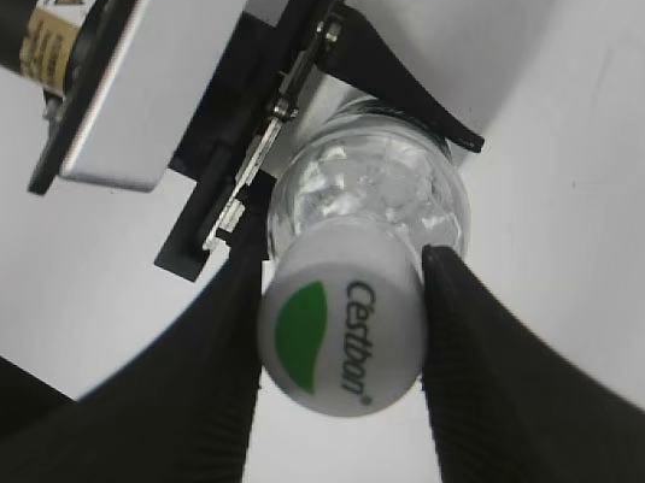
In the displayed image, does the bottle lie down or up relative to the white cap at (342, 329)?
up

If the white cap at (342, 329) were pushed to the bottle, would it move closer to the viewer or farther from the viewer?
farther

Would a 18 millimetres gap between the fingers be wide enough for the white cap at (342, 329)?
no

